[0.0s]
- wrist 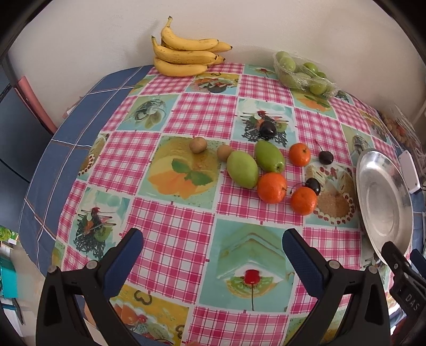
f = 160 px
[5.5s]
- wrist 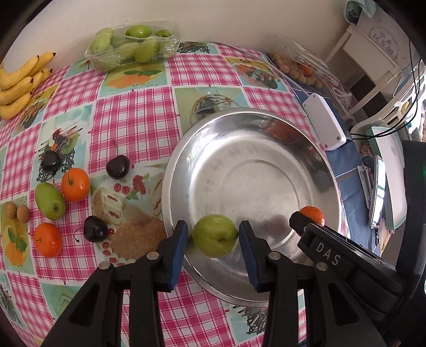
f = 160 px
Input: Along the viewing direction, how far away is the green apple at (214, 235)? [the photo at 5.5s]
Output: 12 centimeters.
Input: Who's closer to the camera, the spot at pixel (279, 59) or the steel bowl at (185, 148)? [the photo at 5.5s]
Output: The steel bowl at (185, 148).
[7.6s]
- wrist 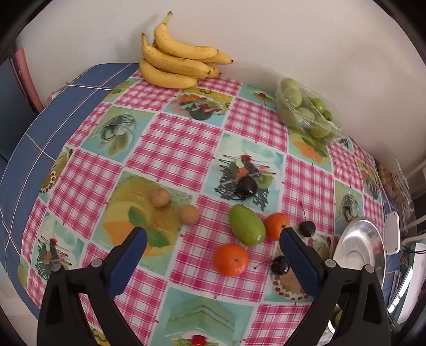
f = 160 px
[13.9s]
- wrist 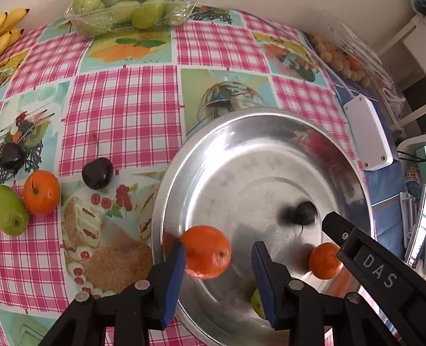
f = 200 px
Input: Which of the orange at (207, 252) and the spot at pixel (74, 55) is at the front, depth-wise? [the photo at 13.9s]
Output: The orange at (207, 252).
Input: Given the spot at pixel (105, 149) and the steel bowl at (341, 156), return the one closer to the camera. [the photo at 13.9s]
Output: The spot at pixel (105, 149).
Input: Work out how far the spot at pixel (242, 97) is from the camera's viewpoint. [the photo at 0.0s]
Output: 31 centimeters.
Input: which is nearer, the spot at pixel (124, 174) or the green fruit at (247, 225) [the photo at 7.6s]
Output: The green fruit at (247, 225).
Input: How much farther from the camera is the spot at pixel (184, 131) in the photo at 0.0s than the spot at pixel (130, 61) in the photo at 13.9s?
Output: 8 centimeters.
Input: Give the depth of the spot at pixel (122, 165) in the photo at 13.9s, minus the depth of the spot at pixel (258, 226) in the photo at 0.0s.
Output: -3 centimeters.
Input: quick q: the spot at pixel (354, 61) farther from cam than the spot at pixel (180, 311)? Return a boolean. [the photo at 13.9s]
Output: True
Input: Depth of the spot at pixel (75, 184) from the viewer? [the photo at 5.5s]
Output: 12 centimeters.
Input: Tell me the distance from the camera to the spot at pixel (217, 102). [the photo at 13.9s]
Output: 21 centimeters.
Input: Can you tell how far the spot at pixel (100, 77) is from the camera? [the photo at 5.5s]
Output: 20 centimeters.
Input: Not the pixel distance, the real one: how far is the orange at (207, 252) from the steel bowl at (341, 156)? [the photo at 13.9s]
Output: 18 centimeters.
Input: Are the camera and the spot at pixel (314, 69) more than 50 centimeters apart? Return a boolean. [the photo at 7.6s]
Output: False
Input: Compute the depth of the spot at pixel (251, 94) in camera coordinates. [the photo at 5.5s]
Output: 25 centimeters.
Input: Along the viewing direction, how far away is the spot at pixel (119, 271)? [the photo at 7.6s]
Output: 7 centimeters.
